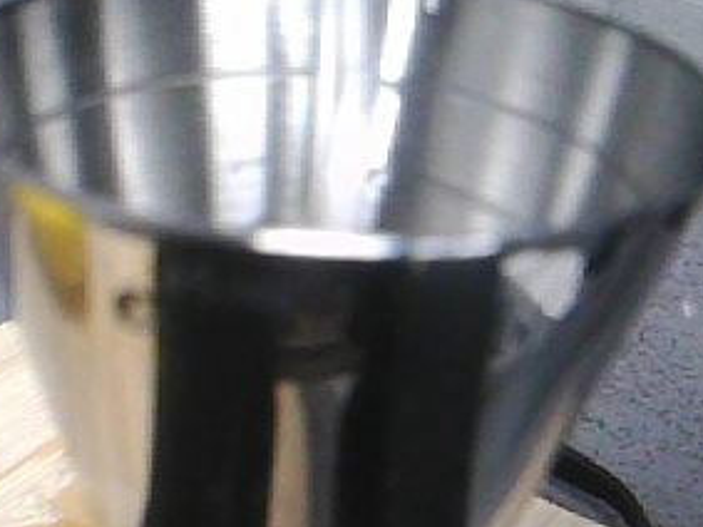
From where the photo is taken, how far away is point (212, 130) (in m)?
0.114

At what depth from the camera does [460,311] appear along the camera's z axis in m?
0.061

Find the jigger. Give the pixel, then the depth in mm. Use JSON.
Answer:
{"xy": [334, 319], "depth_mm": 59}

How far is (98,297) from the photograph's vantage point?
65 mm

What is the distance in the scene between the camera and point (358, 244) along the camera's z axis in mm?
58

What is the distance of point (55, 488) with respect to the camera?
312 mm

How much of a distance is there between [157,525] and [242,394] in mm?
15

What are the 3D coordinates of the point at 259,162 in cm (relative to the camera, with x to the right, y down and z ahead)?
(-0.9, -1.0, 11.8)

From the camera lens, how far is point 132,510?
7.5 cm

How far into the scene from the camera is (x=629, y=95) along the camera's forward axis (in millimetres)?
105

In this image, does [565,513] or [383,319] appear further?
[565,513]

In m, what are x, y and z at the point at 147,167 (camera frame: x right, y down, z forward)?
(-0.019, -0.009, 0.112)

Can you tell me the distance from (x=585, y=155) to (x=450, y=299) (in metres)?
0.053

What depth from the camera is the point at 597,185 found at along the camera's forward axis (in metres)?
0.108

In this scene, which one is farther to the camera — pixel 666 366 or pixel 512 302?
pixel 666 366

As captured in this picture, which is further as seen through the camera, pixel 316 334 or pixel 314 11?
pixel 314 11

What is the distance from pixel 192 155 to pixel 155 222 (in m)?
0.055

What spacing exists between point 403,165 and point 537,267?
0.195 ft
